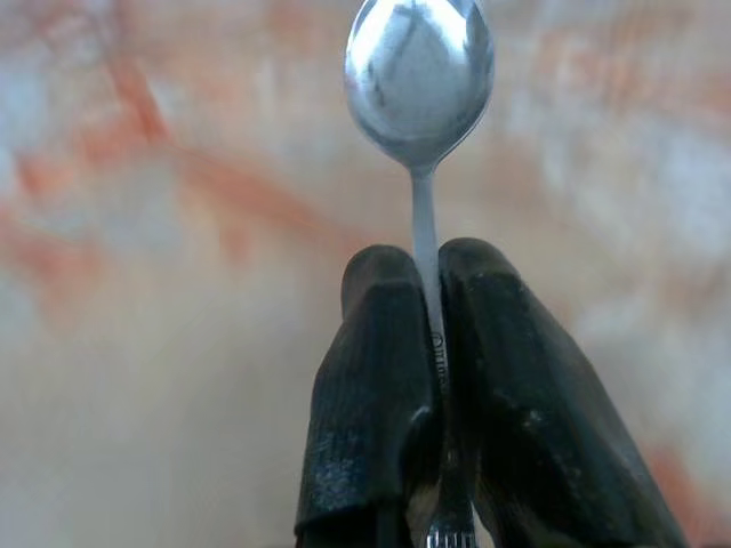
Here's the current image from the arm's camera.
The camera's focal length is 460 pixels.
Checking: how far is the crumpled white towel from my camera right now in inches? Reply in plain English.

This image doesn't seem to have a crumpled white towel in it.

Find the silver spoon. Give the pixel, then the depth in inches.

column 419, row 69, 4.4 inches

